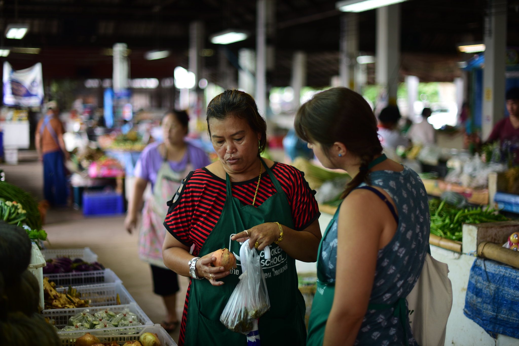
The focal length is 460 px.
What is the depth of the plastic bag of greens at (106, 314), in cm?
235.7
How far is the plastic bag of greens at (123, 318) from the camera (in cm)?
231.4
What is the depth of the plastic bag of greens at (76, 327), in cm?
220.7
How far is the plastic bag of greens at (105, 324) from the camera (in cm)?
224.6
